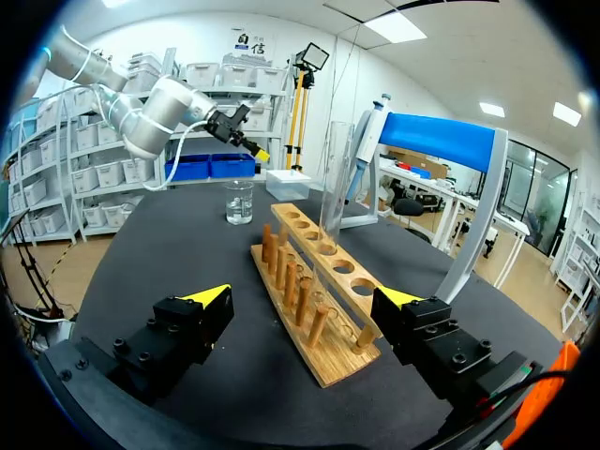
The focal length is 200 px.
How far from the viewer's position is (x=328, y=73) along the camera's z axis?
2.156 meters

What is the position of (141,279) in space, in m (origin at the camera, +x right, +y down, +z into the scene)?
(-0.245, 0.092, 0.211)

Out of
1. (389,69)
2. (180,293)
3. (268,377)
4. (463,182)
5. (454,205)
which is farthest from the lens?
(463,182)

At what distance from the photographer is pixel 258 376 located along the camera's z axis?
0.452 feet

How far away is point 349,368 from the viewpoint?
0.141 metres

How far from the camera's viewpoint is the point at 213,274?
0.861ft

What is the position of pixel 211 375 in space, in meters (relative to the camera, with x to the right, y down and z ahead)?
(-0.087, 0.147, 0.126)

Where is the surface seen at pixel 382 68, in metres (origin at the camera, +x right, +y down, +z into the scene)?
(1.346, -2.560, 2.451)

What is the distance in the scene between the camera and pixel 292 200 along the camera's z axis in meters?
0.591

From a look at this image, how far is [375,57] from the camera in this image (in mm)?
2302

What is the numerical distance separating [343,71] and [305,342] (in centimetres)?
308.6

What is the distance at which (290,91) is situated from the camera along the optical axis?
5.237ft

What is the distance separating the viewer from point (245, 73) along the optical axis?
1.379 meters

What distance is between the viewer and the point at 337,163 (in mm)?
164

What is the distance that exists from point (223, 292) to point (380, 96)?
3.560 m

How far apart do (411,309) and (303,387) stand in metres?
0.143

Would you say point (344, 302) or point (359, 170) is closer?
point (344, 302)

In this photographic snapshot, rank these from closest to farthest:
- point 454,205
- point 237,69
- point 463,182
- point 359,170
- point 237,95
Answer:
point 359,170 → point 237,69 → point 454,205 → point 237,95 → point 463,182

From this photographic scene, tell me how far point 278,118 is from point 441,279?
2.219 m

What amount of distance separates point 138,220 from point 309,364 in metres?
0.486

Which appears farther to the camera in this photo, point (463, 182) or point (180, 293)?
point (463, 182)

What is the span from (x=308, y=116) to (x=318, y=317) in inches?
102.04
